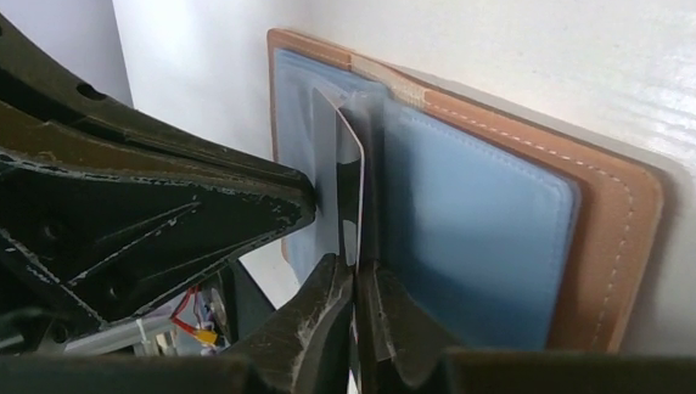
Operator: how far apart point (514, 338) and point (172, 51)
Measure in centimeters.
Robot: Around 33.9 cm.
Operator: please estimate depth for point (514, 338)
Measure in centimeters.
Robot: 12.1 cm.
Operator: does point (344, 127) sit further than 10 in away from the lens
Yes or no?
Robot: no
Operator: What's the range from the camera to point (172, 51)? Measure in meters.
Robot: 0.382 m.
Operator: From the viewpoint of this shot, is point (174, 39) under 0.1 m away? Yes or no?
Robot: no
